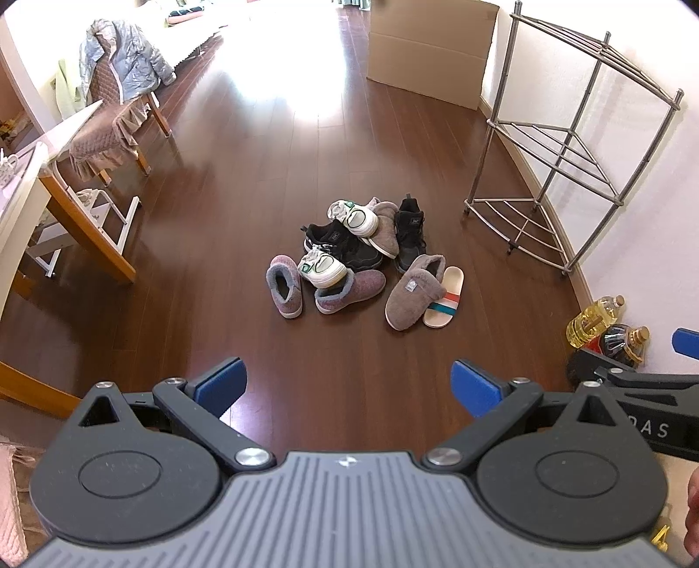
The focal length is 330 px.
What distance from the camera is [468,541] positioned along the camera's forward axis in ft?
0.120

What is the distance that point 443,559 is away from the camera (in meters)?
0.034

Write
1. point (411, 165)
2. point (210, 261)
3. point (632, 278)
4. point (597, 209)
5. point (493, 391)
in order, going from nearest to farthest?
point (493, 391) → point (632, 278) → point (597, 209) → point (210, 261) → point (411, 165)

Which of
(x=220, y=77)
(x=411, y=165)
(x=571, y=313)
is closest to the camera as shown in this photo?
(x=571, y=313)

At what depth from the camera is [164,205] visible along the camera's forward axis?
136.2 centimetres

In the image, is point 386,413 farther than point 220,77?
No

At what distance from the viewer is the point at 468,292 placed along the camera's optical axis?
107.5cm

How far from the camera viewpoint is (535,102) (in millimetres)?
1089

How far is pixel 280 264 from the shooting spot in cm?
100.7

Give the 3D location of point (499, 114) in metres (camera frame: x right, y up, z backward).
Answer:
(0.769, 0.906, -1.422)

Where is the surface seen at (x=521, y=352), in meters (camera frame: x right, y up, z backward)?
(0.555, -0.219, -0.961)

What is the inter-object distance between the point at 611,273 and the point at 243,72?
8.754 feet

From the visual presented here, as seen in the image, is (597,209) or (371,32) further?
(371,32)

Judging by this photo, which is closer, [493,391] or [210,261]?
[493,391]

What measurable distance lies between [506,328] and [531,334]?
100 millimetres

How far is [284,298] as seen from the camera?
1019 mm

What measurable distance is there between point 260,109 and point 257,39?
1690 millimetres

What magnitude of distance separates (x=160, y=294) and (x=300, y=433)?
76.7cm

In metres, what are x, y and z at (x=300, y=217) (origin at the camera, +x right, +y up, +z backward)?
(-0.208, 0.273, -1.262)

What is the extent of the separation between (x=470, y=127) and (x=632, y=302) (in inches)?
49.07

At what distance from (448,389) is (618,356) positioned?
21.01 inches

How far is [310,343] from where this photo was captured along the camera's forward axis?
3.331 feet

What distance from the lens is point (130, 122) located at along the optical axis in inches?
48.48
